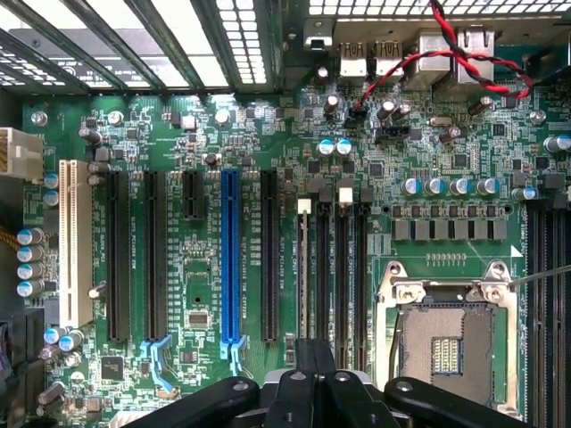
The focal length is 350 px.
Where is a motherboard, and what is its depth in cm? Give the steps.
Pixel: (211, 231)
Endpoints: (22, 259), (550, 247)
Span in the image = √((550 − 22)² + (259 − 247)²) = 528 px
Physical span ≈ 28.1 cm
Distance = focal length × physical span / span in the image = 350 × 28.1 / 528 = 18.6 cm
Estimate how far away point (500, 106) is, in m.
0.189
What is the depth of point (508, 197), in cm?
18.9
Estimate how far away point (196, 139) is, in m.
0.191
